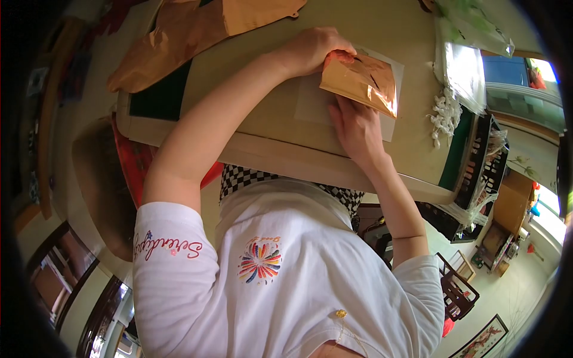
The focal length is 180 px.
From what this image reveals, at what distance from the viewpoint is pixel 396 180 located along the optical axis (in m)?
0.28

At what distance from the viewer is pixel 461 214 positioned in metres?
0.39

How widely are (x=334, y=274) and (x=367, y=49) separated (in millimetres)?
378

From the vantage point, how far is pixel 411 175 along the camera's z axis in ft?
1.16

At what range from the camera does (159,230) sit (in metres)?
0.14

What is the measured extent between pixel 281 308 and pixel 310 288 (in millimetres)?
53

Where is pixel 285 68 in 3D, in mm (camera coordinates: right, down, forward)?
(-7, -142, 209)

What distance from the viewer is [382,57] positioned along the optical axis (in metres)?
0.26

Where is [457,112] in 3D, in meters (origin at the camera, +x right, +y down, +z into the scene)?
(0.420, -0.164, 0.295)

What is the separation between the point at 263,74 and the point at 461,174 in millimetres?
592

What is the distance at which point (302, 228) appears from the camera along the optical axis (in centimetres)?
29.0

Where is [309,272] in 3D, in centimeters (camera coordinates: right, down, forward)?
(2.4, 12.4, 21.8)

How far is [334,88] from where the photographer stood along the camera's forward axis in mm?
221

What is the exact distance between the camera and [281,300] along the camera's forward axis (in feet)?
0.56

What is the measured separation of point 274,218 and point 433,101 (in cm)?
41.9

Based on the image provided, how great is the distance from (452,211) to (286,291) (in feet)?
1.91

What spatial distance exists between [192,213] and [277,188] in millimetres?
247

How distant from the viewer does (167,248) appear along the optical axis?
13.3 centimetres
